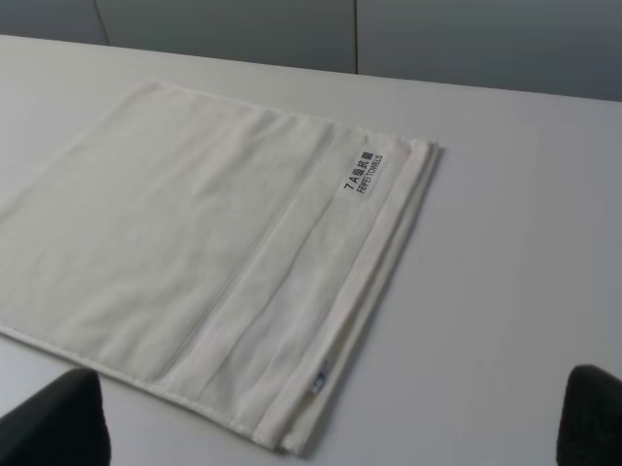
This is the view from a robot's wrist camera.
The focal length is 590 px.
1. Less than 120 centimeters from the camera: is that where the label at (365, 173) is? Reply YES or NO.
YES
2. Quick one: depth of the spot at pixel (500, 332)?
Around 41.6 centimeters.
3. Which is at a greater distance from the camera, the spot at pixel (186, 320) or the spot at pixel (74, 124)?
The spot at pixel (74, 124), it's more distant.
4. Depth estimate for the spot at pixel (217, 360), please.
Close to 41.7 centimeters.
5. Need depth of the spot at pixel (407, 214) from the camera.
49.2 centimeters.
